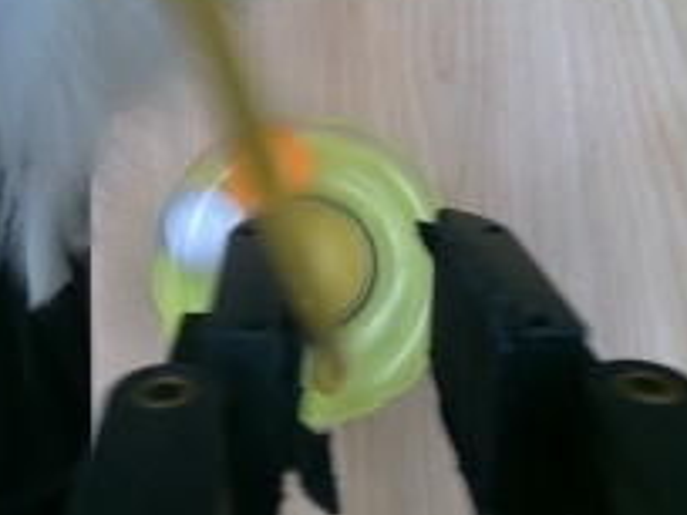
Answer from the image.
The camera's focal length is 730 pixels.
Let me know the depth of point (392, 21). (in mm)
266 mm

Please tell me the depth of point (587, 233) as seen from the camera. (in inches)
10.5 in

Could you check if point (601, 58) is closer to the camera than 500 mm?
yes

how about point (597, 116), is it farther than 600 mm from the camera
no

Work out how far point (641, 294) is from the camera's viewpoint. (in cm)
26.8 cm

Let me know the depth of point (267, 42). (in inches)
10.2 in

